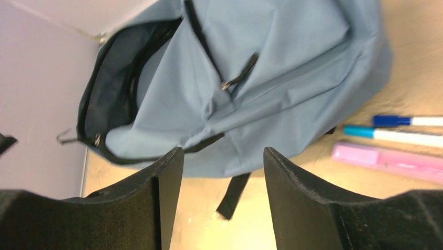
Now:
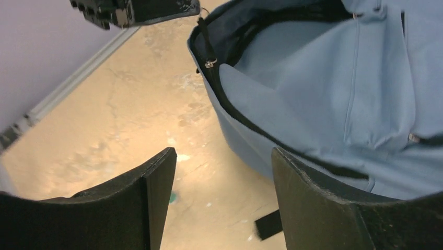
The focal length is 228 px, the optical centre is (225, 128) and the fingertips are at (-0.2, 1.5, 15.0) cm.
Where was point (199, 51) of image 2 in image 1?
[89, 138]
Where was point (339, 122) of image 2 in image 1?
[196, 108]
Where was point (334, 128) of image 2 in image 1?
[193, 115]
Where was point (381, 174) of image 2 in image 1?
[227, 125]
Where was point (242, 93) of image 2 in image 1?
[120, 144]
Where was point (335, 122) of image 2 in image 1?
[193, 111]
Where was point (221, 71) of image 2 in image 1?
[107, 139]
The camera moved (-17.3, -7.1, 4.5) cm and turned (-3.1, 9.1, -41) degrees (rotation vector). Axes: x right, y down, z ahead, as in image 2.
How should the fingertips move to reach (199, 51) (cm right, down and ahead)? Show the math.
In image 1: (89, 138)
Lens distortion: small
With the camera's turn undone = (89, 138) rotated by (3.1, -9.1, 41) degrees = (71, 11)
Disparity in x = 71 - 199 = -128 px
Pixels from centre = 71 - 225 = -154 px
Depth = (focal length * move right - pixels from centre * move ahead) / disparity = (228 * (-17.3) - (-154) * 4.5) / (-128) = (-3944.4 - (-693)) / (-128) = -3251.4 / (-128) = 25.4 cm
Right of the camera = (x - centre x) * depth / focal length = (199 - 225) * 25.4 / 228 = -2.9 cm
Down from the camera = (y - centre y) * depth / focal length = (51 - 128) * 25.4 / 228 = -8.6 cm
Offset = (right, down, depth) - fingertips = (-2.9, -8.6, 25.4) - (-0.2, 1.5, 15.0) = (-2.7, -10.1, 10.4) cm
Between the fingers? no
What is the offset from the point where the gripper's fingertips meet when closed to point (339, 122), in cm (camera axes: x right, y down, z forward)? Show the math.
In image 1: (196, 108)
Lens distortion: small
With the camera's turn undone = (196, 108) rotated by (3.1, -9.1, 41) degrees = (186, 68)
Disparity in x = 186 - 339 = -153 px
Pixels from centre = 186 - 225 = -39 px
Depth = (focal length * move right - pixels from centre * move ahead) / disparity = (228 * (-17.3) - (-39) * 4.5) / (-153) = (-3944.4 - (-175.5)) / (-153) = -3768.9 / (-153) = 24.6 cm
Right of the camera = (x - centre x) * depth / focal length = (339 - 225) * 24.6 / 228 = 12.3 cm
Down from the camera = (y - centre y) * depth / focal length = (122 - 128) * 24.6 / 228 = -0.6 cm
Offset = (right, down, depth) - fingertips = (12.3, -0.6, 24.6) - (-0.2, 1.5, 15.0) = (12.5, -2.1, 9.6) cm
Between the fingers? no
